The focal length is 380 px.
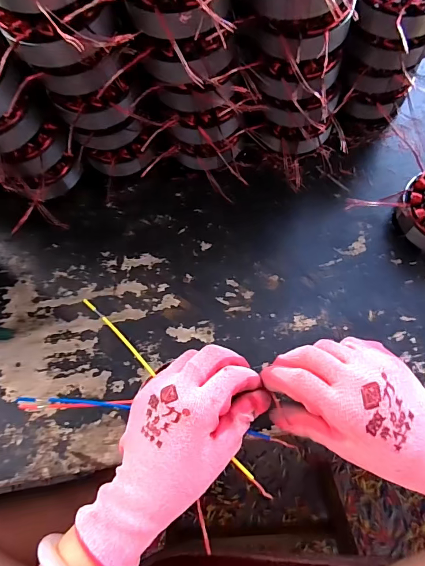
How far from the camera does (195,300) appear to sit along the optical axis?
15.20 inches

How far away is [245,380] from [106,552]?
0.138 metres

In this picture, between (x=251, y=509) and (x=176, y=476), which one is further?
(x=251, y=509)

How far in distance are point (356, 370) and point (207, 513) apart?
0.697 m

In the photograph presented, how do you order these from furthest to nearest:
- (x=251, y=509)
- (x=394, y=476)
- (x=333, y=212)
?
(x=251, y=509), (x=333, y=212), (x=394, y=476)

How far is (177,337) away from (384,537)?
0.729m

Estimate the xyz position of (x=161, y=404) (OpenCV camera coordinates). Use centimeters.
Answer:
(-3.5, 8.4, 26.5)

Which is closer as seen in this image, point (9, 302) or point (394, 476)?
point (394, 476)

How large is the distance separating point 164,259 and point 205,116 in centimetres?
15.0

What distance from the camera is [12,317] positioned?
38.9 cm

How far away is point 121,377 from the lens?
1.185 feet

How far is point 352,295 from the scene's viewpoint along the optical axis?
378 millimetres

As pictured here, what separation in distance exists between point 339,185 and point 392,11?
16.3 cm

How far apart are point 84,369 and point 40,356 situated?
0.047 m

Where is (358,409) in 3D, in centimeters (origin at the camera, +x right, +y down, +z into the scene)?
(9.3, 8.0, 24.2)

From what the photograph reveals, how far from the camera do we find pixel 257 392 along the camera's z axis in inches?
11.56

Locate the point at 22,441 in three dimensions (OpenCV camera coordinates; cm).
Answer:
(-16.9, 14.1, 34.5)

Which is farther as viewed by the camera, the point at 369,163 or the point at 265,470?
the point at 265,470

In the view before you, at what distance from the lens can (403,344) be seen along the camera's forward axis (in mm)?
357

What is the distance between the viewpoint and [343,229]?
404mm

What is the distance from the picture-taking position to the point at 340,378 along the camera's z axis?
255mm

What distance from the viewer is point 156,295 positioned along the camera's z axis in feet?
1.279

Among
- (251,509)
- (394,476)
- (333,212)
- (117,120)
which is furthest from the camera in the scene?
(251,509)
